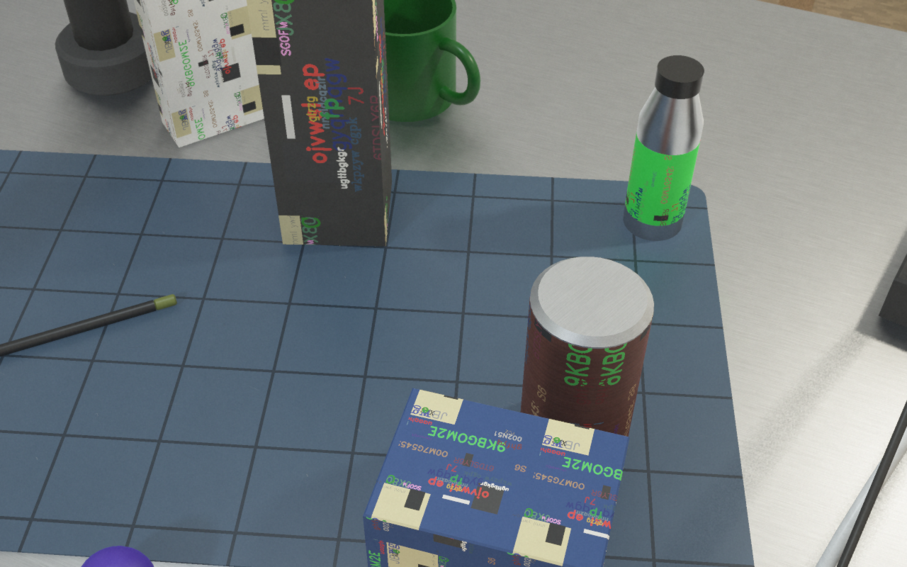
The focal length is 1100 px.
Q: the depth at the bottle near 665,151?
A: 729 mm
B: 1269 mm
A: A
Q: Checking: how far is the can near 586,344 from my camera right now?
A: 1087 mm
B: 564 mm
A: B
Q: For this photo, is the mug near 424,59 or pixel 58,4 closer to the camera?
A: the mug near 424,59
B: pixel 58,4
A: A
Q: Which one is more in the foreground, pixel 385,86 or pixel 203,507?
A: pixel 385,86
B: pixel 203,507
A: B
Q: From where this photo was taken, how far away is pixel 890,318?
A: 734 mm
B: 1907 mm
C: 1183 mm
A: A
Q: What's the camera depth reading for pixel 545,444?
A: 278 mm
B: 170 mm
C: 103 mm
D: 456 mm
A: D
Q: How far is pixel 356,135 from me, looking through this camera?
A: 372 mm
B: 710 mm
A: B
